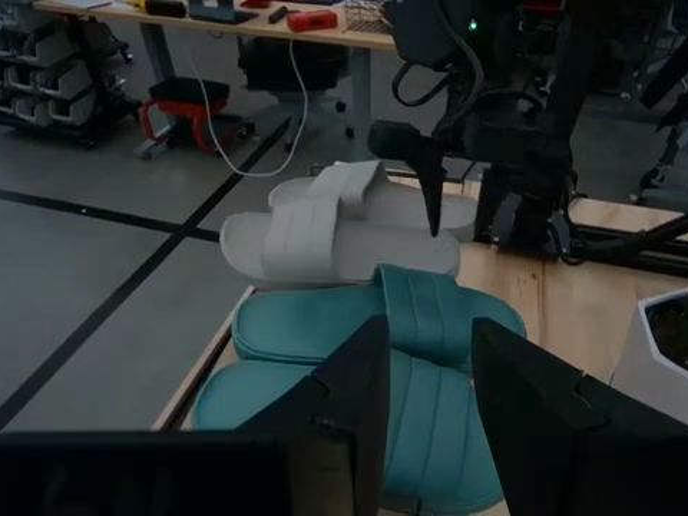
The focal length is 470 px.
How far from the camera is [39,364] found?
5.475 ft

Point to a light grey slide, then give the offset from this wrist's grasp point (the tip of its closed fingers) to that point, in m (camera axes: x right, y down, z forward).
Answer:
(336, 244), offset (-0.028, -0.034, 0.379)

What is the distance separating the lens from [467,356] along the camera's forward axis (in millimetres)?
389

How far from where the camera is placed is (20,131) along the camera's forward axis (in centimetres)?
301.8

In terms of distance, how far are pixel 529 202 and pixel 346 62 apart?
2.02 meters

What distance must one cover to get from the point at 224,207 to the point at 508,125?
2097mm

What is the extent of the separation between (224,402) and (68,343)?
1634 millimetres

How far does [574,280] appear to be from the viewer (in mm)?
694

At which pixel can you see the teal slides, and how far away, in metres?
(400, 323), 0.380 metres

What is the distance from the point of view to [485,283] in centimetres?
69.9

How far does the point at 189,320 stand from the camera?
5.837ft

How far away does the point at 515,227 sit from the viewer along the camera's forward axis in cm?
73.2

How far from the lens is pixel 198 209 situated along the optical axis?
233.3 cm

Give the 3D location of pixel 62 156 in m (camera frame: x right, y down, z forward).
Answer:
(-1.581, -0.570, 2.766)

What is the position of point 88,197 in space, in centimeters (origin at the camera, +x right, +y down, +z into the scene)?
(-127.9, -30.6, 245.4)

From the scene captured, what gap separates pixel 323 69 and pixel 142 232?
48.26 inches

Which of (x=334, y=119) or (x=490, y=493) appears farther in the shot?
(x=334, y=119)

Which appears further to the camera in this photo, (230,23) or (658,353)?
(230,23)

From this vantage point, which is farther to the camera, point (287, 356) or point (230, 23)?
point (230, 23)
